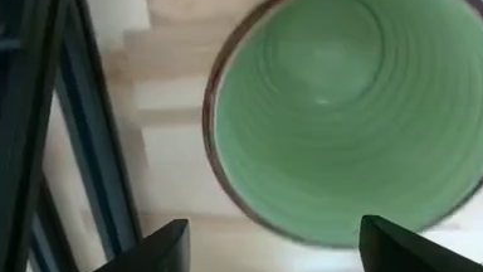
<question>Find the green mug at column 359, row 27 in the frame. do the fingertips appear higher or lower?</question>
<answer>In the frame, the fingertips appear lower than the green mug at column 359, row 27.</answer>
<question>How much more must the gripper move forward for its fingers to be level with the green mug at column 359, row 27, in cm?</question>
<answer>Ignoring sideways offset, the green mug at column 359, row 27 is ahead of the fingertips along the gripper's axis by 12 centimeters.</answer>
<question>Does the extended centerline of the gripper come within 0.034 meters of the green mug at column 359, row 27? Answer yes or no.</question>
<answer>no</answer>
